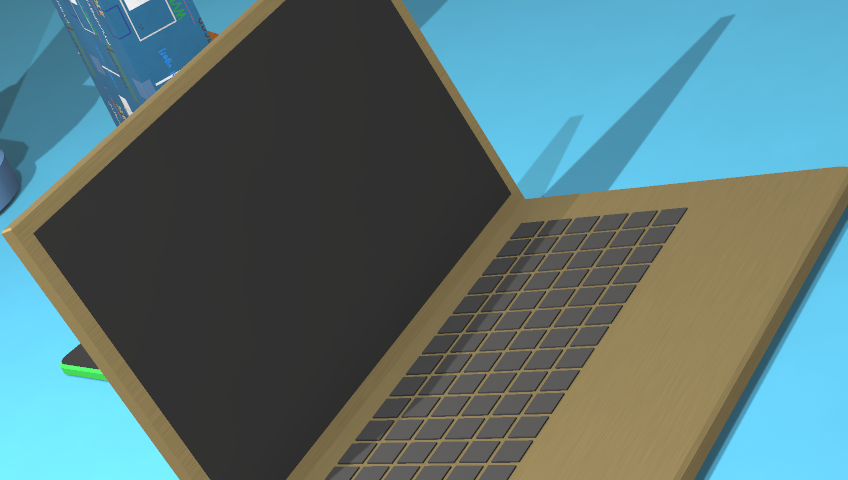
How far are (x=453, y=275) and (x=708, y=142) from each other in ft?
0.607

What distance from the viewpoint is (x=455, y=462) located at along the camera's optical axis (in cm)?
95.1

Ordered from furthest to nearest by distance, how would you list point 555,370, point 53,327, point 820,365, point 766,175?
1. point 53,327
2. point 766,175
3. point 555,370
4. point 820,365

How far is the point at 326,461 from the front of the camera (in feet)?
3.283

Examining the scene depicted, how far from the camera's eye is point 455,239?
112.4cm

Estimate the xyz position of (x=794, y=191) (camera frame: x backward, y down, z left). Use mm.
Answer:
(-1055, -26, -202)

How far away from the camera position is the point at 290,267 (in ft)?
3.347

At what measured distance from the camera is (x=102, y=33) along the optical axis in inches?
54.09

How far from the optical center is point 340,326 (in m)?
1.038

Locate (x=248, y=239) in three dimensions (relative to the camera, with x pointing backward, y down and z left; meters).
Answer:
(-1.003, 0.000, 0.091)

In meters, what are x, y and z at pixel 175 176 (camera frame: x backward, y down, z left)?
(-0.975, -0.032, 0.125)

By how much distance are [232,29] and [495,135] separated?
323 mm

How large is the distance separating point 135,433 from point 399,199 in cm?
21.2

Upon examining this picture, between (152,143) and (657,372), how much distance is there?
27.5cm

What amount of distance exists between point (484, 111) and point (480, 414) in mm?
418

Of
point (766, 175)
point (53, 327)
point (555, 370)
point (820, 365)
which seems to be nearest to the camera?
point (820, 365)

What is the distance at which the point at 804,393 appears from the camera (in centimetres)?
90.8

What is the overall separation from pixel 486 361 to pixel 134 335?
196 millimetres

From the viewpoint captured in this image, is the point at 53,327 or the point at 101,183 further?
the point at 53,327

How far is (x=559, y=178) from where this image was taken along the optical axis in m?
1.215

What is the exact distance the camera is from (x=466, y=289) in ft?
3.630

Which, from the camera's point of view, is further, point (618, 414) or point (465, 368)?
point (465, 368)
